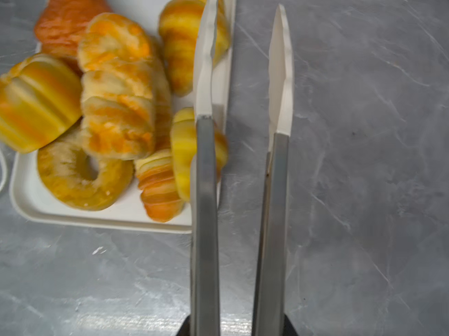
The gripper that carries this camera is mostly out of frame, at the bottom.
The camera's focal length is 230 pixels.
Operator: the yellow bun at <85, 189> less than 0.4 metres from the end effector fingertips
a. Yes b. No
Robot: a
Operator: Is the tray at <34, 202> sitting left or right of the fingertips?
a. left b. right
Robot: a
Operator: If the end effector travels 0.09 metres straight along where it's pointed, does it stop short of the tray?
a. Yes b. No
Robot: a
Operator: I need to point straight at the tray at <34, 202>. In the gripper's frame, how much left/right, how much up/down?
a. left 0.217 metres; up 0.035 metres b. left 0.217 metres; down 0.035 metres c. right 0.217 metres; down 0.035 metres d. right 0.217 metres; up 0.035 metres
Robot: b
